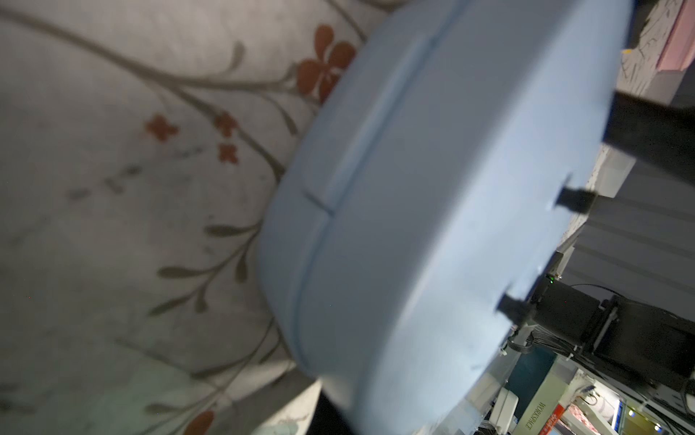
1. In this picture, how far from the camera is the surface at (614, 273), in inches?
19.6 inches
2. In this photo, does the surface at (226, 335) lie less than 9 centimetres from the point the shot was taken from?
Yes
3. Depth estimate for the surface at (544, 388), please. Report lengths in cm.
59.1 centimetres
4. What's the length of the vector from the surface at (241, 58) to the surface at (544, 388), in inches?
33.6 inches
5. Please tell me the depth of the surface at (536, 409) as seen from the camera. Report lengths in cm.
61.1 centimetres
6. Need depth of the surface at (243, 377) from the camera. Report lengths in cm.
6.8 centimetres
